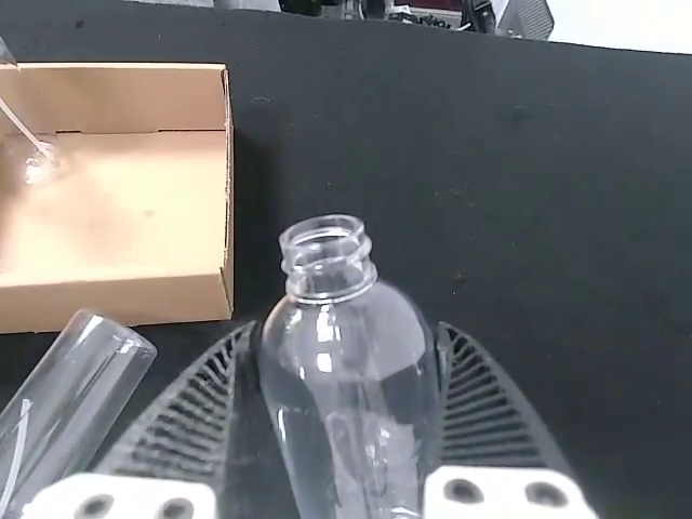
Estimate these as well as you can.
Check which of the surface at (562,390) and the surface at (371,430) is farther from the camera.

the surface at (562,390)

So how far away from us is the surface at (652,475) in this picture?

approximately 231 millimeters

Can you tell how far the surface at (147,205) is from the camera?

approximately 295 millimeters

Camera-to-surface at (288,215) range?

approximately 294 millimeters

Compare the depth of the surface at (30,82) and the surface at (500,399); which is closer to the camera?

the surface at (500,399)

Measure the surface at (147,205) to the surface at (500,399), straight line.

approximately 254 millimeters

